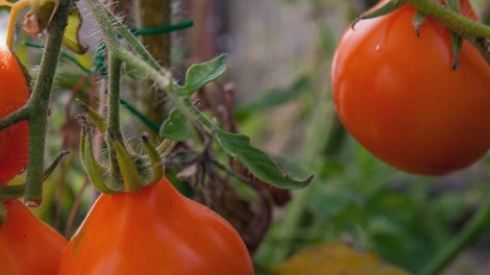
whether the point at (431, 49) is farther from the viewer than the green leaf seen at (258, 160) yes
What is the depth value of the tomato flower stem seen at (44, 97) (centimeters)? roughly 34.8 centimeters
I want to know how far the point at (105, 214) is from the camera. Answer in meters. roughly 0.349 meters
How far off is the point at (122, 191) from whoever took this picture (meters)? roughly 0.349 meters
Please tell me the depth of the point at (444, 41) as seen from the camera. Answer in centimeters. roughly 39.2 centimeters
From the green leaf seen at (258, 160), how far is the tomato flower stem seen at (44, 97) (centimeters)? roughly 6.5 centimeters
